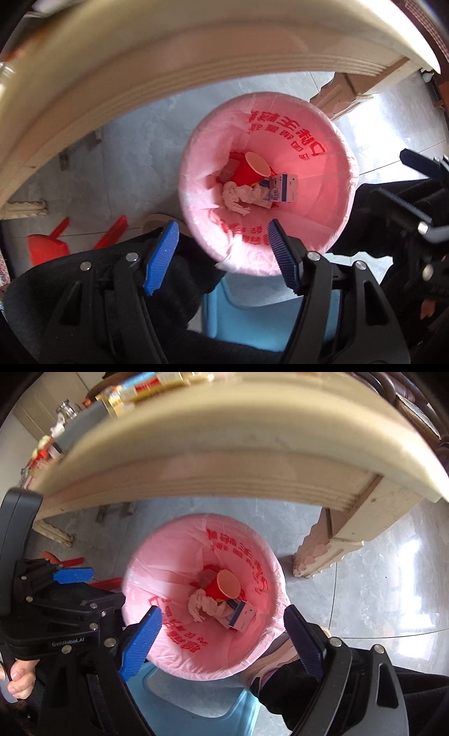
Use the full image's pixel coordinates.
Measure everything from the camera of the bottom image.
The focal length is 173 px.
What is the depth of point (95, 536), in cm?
68.2
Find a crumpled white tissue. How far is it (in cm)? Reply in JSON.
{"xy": [201, 601], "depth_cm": 44.5}
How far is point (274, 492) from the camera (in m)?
0.156
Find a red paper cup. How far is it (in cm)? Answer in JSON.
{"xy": [223, 584], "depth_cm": 42.1}
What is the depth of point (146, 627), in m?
0.086
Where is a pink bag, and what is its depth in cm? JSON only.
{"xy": [146, 595], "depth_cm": 30.3}
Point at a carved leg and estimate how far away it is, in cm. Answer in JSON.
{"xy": [322, 550], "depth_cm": 26.1}
